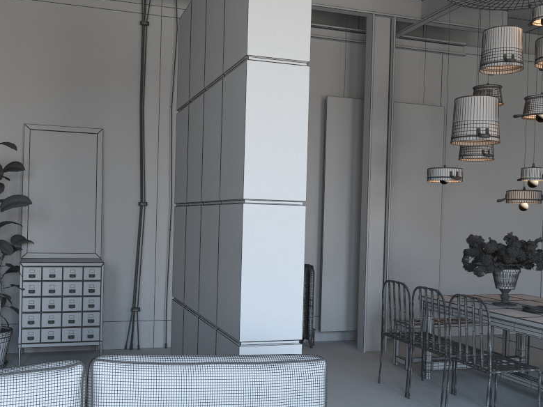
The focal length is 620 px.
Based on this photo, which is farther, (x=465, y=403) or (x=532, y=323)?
(x=465, y=403)

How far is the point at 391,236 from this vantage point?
7.80 m

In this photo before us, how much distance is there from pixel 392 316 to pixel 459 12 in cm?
379

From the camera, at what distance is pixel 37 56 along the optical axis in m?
6.56

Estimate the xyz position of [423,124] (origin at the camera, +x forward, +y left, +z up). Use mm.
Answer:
(7977, -1923, 1000)

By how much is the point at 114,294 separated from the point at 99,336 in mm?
781

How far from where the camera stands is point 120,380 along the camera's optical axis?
7.72ft

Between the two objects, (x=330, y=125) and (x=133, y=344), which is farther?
(x=330, y=125)

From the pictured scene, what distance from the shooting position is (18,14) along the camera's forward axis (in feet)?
21.3

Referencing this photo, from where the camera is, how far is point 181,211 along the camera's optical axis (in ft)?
16.8

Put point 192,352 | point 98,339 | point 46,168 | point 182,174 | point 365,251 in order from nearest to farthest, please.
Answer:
1. point 192,352
2. point 182,174
3. point 98,339
4. point 46,168
5. point 365,251

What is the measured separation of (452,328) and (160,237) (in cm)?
411

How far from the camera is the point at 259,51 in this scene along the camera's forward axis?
3.58m

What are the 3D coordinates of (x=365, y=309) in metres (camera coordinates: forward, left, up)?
(7.09, -1.07, -1.21)

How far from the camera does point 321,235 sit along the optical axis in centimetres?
766

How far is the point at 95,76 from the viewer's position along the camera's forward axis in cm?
676

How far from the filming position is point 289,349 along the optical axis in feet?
11.9

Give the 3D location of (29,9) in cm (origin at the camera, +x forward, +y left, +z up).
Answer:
(653, 257, 206)

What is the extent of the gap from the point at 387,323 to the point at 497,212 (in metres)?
2.28

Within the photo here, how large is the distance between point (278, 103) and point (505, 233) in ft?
19.7

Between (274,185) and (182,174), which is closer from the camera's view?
(274,185)

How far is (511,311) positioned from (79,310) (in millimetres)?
3991

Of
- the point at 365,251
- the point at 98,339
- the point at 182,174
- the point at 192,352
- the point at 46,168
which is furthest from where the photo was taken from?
the point at 365,251
